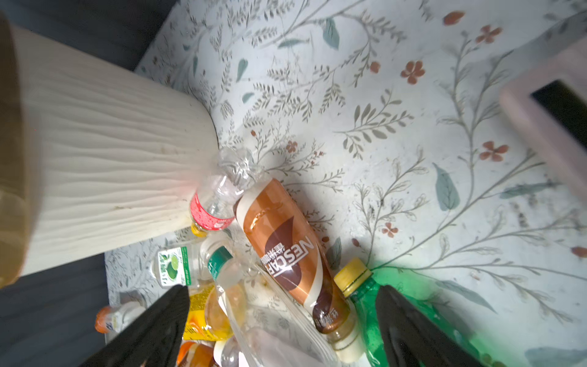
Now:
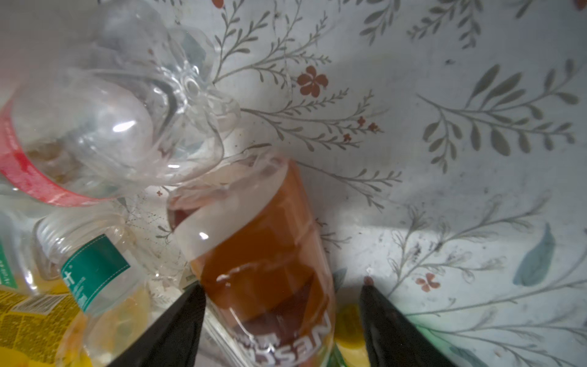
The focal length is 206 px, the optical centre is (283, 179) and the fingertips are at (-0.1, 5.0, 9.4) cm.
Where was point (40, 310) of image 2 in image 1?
[198, 292]
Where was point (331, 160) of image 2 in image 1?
[310, 176]
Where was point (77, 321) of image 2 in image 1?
[212, 290]
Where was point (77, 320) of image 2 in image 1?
[212, 290]
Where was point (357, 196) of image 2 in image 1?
[327, 189]
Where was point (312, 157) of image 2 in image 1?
[301, 178]
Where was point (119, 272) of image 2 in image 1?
[228, 259]
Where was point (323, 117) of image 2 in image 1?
[300, 158]
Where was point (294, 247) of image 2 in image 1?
[279, 203]
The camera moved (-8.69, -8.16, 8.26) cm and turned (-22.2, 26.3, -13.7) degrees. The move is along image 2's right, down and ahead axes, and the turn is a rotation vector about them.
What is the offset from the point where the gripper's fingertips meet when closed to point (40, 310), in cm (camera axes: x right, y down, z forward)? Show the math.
Same point in image 1: (198, 292)
Lens distortion: small
With the camera's turn undone = (198, 292) rotated by (22.2, -26.3, 13.7) degrees = (48, 185)
Disparity in y = 185 − 310 = -125 px
Pixels from centre = 185 − 179 = 6 px
Depth = (focal length × move down − pixels from centre × move ahead) / disparity = (206 × (-8.16) − 6 × 8.26) / (-125) = (-1680.96 − 49.56) / (-125) = -1730.52 / (-125) = 13.8 cm
Right of the camera ≈ -16.3 cm
Down from the camera ≈ 8.3 cm
From the fingertips = (right, down, depth) − fingertips = (-16.3, 8.3, 13.8) − (-0.1, 5.0, 9.4) = (-16.2, 3.3, 4.4) cm
Is that point where the fingertips would close? no
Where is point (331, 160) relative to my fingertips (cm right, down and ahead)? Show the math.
Same point in image 1: (310, 176)
Lens distortion: small
With the camera's turn undone = (310, 176) rotated by (22.2, -26.3, 13.7) degrees = (221, 84)
Disparity in x = 221 − 331 = -110 px
Pixels from centre = 221 − 283 = -62 px
Depth = (focal length × move right − pixels from centre × move ahead) / disparity = (206 × (-8.69) − (-62) × 8.26) / (-110) = (-1790.14 − (-512.12)) / (-110) = -1278.02 / (-110) = 11.6 cm
Right of the camera = (x − centre x) × depth / focal length = (331 − 283) × 11.6 / 206 = 2.7 cm
Down from the camera = (y − centre y) × depth / focal length = (160 − 179) × 11.6 / 206 = -1.1 cm
From the fingertips = (right, down, depth) − fingertips = (2.7, -1.1, 11.6) − (-0.1, 5.0, 9.4) = (2.8, -6.1, 2.2) cm
Is that point where the fingertips would close? no
